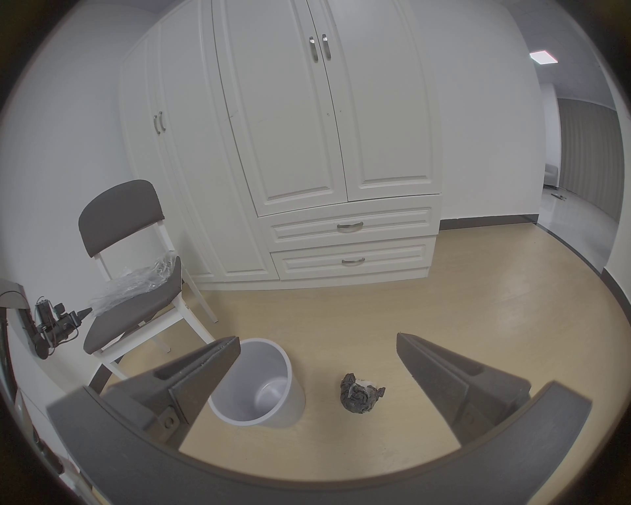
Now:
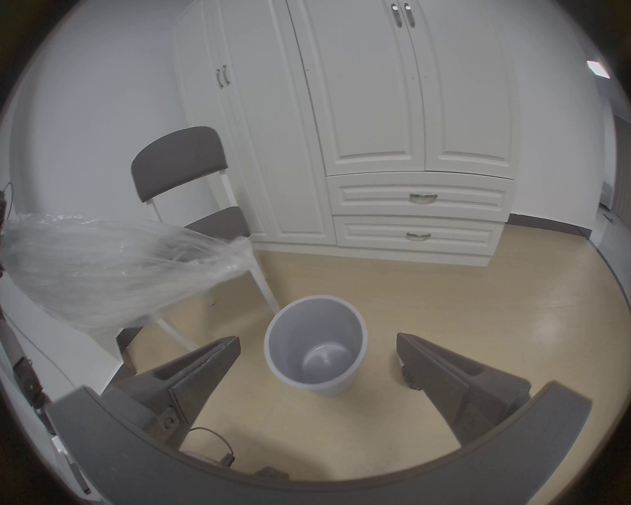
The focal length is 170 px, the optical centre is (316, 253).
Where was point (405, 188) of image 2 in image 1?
[331, 221]
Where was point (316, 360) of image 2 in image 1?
[267, 396]
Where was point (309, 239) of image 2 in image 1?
[253, 277]
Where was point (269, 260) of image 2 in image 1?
[219, 299]
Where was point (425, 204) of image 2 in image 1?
[353, 232]
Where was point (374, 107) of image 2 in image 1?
[293, 148]
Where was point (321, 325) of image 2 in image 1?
[263, 364]
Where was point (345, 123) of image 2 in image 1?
[269, 166]
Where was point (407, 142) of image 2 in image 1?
[327, 177]
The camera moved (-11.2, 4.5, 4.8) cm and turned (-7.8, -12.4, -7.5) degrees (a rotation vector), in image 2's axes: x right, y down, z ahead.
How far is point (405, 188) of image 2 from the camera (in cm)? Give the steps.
Match in image 1: (331, 221)
Lens distortion: too large to triangulate
Depth ≈ 59.2 cm
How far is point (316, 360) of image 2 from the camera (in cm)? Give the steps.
Match in image 1: (267, 396)
Lens distortion: too large to triangulate
Depth ≈ 51.2 cm
